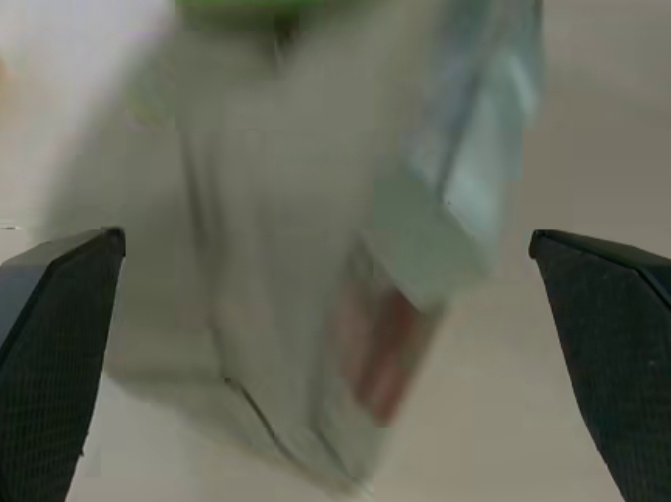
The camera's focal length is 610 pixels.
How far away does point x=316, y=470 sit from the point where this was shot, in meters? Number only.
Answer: 0.244
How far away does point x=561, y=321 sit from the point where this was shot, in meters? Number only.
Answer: 0.099
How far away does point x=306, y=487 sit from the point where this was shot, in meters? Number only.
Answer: 0.243
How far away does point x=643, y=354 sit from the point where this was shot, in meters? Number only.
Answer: 0.078
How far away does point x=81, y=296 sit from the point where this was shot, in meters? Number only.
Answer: 0.081
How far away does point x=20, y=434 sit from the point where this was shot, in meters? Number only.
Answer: 0.064
